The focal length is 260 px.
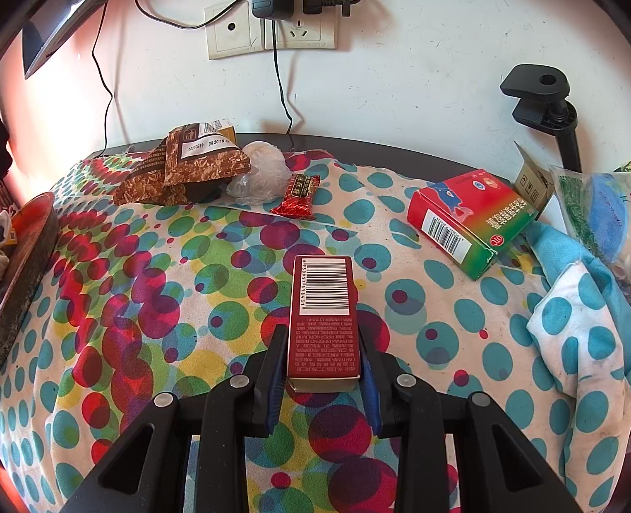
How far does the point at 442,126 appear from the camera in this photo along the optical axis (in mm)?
252

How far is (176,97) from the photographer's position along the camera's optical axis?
0.295m

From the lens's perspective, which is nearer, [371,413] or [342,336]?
[371,413]

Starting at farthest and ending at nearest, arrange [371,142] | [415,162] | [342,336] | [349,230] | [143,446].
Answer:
[371,142] → [415,162] → [349,230] → [342,336] → [143,446]

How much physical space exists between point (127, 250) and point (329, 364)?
189 mm

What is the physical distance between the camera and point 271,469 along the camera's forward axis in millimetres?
82

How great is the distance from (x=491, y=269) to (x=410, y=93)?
0.214m

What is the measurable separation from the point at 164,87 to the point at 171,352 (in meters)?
0.395

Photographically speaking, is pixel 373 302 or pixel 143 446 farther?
pixel 373 302

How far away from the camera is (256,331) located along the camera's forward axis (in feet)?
0.424

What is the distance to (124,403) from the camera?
0.311 ft

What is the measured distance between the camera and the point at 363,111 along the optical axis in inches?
10.64

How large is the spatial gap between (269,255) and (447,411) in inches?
5.29

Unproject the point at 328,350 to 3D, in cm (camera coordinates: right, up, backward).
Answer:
(0.5, -3.6, -9.3)

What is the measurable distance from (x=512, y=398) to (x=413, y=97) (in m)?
0.300

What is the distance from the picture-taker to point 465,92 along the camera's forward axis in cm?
21.0

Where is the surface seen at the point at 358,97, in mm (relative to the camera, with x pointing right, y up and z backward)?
(49, 190, -258)

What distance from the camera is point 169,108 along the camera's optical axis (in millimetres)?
310

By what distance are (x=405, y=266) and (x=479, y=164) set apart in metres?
0.228

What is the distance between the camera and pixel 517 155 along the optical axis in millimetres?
233

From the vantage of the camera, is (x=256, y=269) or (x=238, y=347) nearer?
(x=238, y=347)

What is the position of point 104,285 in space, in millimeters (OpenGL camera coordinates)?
(-163, -20, -147)

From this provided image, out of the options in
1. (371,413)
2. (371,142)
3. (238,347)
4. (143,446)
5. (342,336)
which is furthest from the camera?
(371,142)
